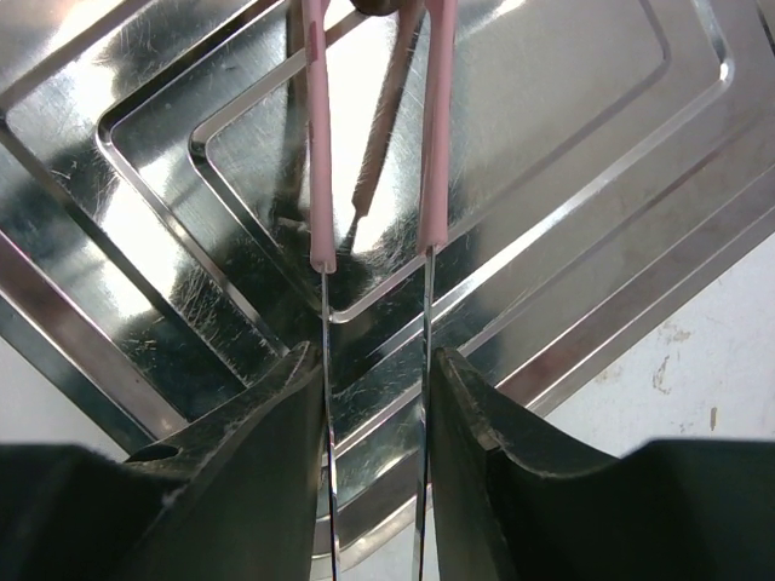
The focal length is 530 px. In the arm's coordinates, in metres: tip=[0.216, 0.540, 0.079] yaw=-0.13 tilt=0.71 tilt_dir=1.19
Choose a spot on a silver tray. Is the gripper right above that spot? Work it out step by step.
Silver tray: at (92, 157)
Going straight down, the gripper lands at: (346, 306)
Error right in the image: about -0.087 m
Error up in the image: about 0.056 m
Image right, in the arm's axes = (cos(yaw), sin(yaw)) = (cos(-0.13), sin(-0.13)) = (0.992, -0.130)
Image up, in the arm's axes = (-sin(yaw), cos(yaw)) = (0.130, 0.992)
Move = error right * image right + error up * image up = -0.087 * (0.992, -0.130) + 0.056 * (0.130, 0.992) = (-0.079, 0.067) m
New position = tip + move = (0.216, 0.540) + (-0.079, 0.067) = (0.137, 0.607) m
Distance to move = sqrt((-0.079)^2 + 0.067^2) = 0.104 m
Lined up (within 0.02 m)? 0.104 >= 0.02, so no
